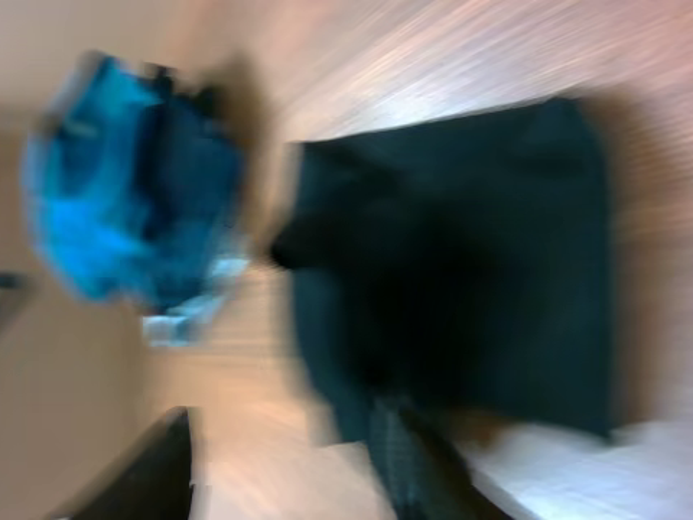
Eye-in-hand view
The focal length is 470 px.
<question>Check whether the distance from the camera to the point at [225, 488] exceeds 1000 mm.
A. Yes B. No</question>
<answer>B. No</answer>
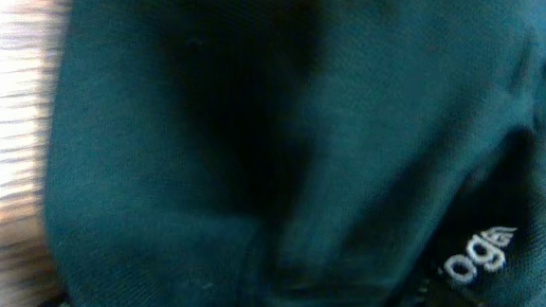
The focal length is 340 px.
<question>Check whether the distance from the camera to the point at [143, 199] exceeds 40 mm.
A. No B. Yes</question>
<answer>B. Yes</answer>
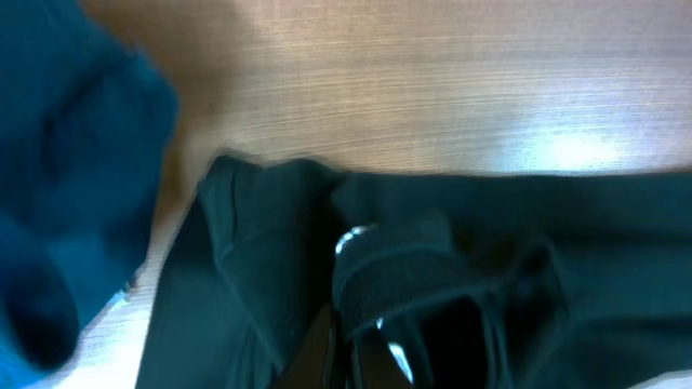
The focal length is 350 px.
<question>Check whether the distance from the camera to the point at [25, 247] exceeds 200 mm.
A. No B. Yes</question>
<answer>A. No</answer>
